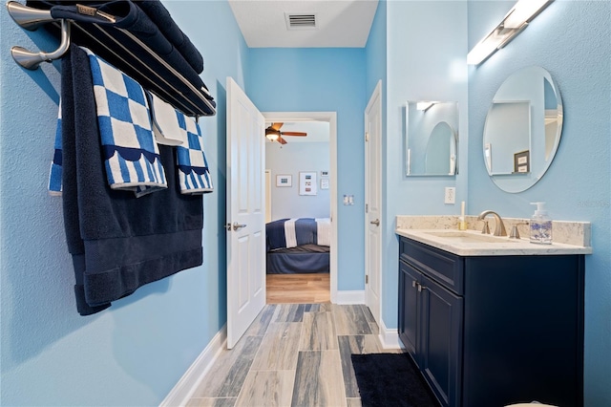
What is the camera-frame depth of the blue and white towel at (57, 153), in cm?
70.3
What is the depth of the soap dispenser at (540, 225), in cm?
124.8
